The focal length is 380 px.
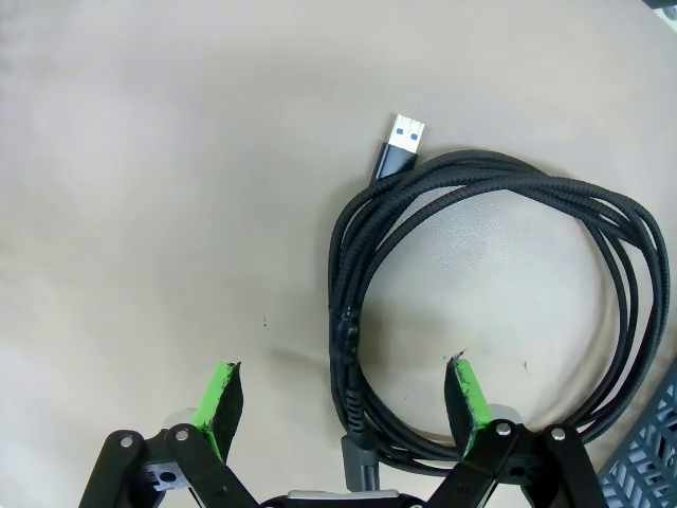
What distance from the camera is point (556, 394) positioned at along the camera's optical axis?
0.17 meters

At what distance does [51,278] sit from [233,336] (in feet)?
0.36

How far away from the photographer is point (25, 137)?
0.473ft

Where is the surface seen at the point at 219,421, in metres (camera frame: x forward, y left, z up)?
(0.107, 0.037, -0.049)

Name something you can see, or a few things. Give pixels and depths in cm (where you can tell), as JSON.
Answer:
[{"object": "coiled black cable", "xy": [487, 308]}, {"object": "USB plug", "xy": [405, 142], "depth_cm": 14.3}]

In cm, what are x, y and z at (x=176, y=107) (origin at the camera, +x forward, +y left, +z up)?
(14.2, 6.9, 6.5)

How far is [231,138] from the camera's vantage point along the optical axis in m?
0.15

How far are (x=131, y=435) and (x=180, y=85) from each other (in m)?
0.13

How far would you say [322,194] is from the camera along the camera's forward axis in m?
0.15

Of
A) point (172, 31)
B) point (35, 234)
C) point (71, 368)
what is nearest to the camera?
point (172, 31)

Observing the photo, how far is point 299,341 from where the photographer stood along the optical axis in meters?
0.17

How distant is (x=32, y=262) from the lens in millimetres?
162

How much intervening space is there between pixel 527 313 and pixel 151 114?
0.19 metres

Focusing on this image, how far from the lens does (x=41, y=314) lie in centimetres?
17.0

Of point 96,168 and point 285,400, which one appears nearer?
point 96,168

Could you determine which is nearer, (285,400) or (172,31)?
(172,31)

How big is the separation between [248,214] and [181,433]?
0.09 metres

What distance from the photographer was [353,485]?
158mm
